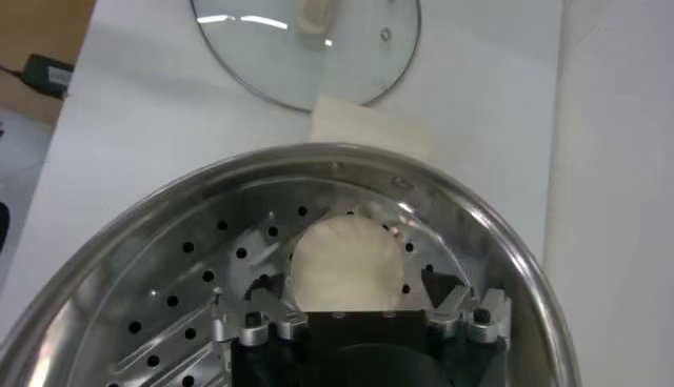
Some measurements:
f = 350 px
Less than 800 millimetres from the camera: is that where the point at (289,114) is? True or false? True.
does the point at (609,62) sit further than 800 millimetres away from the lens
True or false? False.
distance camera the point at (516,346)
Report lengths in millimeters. About 235 millimetres.
